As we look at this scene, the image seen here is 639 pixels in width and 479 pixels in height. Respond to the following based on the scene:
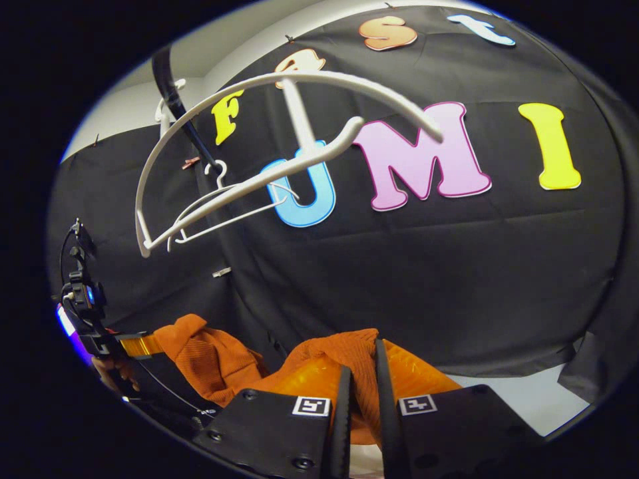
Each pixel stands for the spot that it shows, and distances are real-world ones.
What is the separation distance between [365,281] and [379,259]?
0.115 m

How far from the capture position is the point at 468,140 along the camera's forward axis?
0.368m

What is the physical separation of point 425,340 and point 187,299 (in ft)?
3.694

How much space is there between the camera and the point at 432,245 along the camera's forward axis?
0.531 meters

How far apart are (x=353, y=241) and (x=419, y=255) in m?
0.216

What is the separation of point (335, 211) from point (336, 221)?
35mm

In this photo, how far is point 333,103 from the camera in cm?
54.7

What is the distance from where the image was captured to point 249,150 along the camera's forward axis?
30.50 inches

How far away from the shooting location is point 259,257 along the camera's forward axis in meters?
0.984

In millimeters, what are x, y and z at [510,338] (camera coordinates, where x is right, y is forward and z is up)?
(671, 447, -423)

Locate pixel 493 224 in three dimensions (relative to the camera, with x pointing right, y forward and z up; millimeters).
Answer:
(438, 406, 49)

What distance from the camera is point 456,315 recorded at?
55.0 centimetres

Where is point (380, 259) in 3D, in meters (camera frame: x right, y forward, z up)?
(0.190, 0.644, -0.073)

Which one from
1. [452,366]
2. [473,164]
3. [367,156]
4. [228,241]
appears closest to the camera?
[473,164]

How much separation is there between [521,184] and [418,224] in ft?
1.059

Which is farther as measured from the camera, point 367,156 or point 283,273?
point 283,273

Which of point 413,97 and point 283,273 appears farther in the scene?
point 283,273

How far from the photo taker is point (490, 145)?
338mm

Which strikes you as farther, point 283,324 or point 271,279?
point 283,324

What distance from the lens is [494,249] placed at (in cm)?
42.3

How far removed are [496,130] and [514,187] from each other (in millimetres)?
173

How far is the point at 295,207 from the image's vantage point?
758 mm

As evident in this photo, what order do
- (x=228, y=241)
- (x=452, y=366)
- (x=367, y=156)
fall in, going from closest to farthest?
(x=367, y=156)
(x=452, y=366)
(x=228, y=241)
